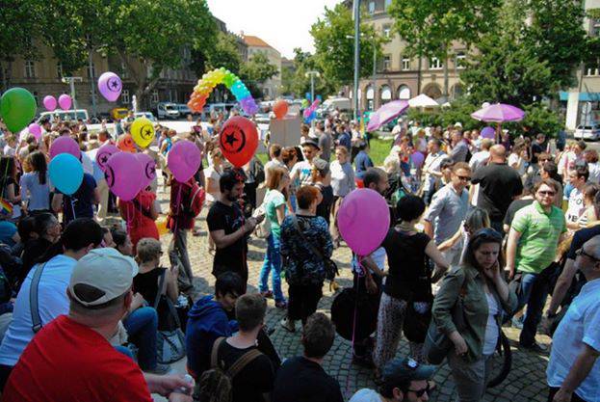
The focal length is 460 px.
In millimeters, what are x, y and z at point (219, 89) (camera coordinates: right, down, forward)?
(-10871, -15012, 61438)

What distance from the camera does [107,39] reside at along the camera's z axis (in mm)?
43375

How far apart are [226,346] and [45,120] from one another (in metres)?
18.7

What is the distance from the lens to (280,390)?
2365 millimetres

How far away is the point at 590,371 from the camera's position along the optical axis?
2.53m

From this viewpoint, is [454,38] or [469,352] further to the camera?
[454,38]

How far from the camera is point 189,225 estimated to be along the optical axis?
6129 mm

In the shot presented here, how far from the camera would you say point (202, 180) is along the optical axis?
9242 mm

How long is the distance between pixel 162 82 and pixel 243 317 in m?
67.9

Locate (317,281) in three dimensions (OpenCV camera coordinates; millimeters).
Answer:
(170, 796, 4496)

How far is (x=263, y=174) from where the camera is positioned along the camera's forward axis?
883 cm

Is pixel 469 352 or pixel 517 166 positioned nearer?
pixel 469 352

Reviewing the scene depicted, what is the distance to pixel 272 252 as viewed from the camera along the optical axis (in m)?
5.63

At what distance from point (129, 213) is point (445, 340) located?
398 cm

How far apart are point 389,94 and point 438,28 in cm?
2340

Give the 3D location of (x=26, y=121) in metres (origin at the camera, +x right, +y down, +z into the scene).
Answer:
(-4.78, -1.38, 7.99)

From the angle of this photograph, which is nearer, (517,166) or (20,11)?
(517,166)

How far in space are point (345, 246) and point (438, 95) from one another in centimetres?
4992

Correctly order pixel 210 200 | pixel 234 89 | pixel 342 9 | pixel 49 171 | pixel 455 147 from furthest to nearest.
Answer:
pixel 342 9
pixel 234 89
pixel 455 147
pixel 210 200
pixel 49 171

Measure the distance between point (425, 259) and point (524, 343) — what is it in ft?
6.51

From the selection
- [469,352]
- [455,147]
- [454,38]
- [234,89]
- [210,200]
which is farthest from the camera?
[454,38]

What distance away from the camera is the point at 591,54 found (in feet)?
112

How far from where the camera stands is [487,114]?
10703 mm
